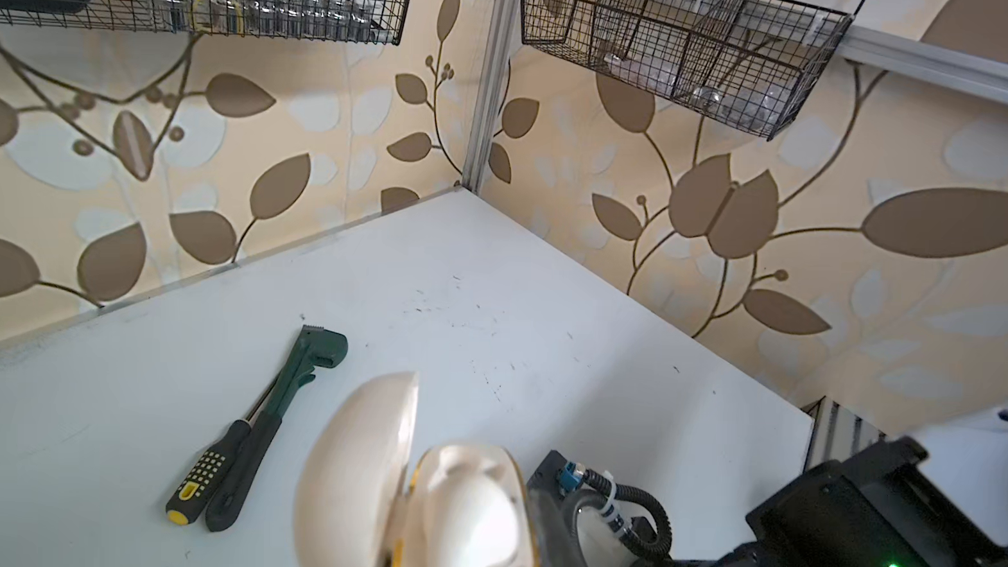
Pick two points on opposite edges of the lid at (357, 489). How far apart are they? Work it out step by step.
Actual span ≈ 1.6 cm
Endpoints: (301, 476), (395, 499)
Span in the image = √((395 - 301)² + (499 - 476)²) = 97 px
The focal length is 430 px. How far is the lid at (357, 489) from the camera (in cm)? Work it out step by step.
Distance = focal length × actual span / span in the image = 430 × 1.6 / 97 = 7.1 cm
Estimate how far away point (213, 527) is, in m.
0.363
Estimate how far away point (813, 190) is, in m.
0.585
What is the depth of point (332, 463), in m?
0.073
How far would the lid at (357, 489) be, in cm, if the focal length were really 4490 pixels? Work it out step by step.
Distance = focal length × actual span / span in the image = 4490 × 1.6 / 97 = 74.1 cm
